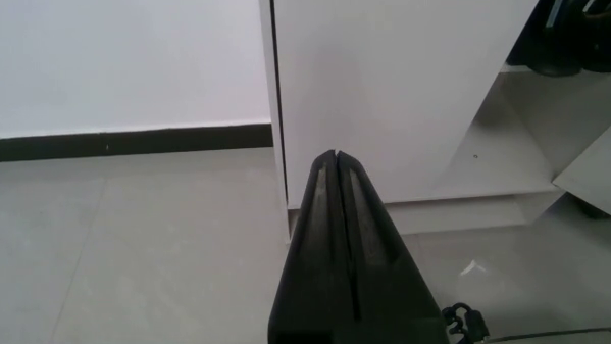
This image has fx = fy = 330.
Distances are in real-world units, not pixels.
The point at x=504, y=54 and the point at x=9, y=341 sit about 88.5cm from each other.
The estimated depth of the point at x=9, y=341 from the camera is 57.9cm.
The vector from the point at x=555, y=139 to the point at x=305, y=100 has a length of 52.1cm.
